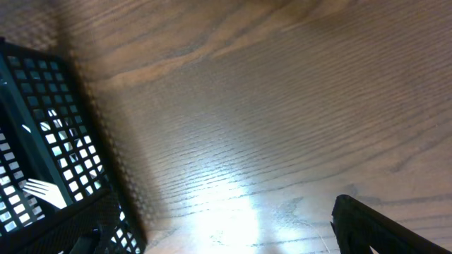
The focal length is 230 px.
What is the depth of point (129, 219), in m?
0.28
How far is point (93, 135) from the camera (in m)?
0.27
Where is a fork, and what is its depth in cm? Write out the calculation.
Position in the image: (41, 189)
Edges: (43, 199), (51, 183)
Apparent size = √((51 − 43)² + (199 − 183)²) = 18 px
Actual size ≈ 2.2 cm
Depth = focal length × actual size / apparent size = 230 × 2.2 / 18 = 28.1 cm
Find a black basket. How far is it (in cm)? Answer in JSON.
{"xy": [54, 152], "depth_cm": 20.4}
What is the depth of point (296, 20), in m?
0.23
